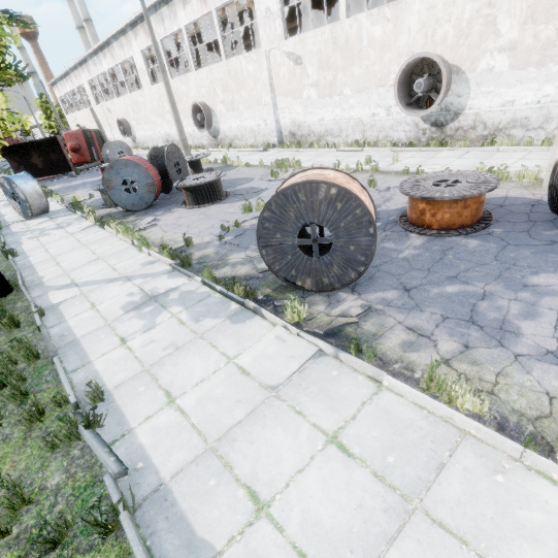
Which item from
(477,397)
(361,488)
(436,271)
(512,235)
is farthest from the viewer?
(512,235)

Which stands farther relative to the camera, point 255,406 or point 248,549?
point 255,406

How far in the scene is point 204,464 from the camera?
3592 mm

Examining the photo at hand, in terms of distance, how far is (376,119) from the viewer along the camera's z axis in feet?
53.3

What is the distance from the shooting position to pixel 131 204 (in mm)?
13954

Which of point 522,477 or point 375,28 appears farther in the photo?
point 375,28

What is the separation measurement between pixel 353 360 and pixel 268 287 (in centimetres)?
281

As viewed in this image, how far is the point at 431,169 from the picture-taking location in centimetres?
1154

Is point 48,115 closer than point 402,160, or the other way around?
point 402,160

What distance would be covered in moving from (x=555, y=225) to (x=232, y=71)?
70.6ft

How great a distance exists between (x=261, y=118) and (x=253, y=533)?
23.1 m

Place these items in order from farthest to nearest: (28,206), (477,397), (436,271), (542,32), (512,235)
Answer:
1. (28,206)
2. (542,32)
3. (512,235)
4. (436,271)
5. (477,397)

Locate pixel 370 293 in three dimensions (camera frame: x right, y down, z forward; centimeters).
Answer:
(165, 28, 595)

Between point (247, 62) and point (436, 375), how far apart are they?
22.7m

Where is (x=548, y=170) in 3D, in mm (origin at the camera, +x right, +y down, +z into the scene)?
(6863, -2734, 8576)

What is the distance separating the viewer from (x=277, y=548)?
2.79m

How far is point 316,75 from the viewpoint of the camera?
58.1 feet

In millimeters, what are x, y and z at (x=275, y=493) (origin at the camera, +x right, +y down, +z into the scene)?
(-31, 2152, 3195)

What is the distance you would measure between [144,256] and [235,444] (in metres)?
7.08

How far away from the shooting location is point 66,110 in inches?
2231

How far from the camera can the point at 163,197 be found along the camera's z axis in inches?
612

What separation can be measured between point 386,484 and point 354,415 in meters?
0.83

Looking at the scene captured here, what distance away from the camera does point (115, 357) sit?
5.58 meters
